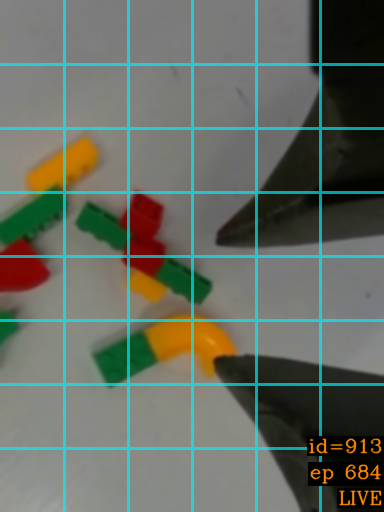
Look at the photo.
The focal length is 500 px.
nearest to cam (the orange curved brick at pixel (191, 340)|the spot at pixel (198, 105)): the orange curved brick at pixel (191, 340)
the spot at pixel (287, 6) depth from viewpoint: 0.276 m
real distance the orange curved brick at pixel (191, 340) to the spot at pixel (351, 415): 0.131 m
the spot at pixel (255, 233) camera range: 0.112 m
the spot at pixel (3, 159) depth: 0.214 m
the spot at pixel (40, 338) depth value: 0.207 m
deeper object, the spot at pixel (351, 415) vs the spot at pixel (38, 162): the spot at pixel (38, 162)
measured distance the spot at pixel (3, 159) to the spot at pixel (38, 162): 0.015 m
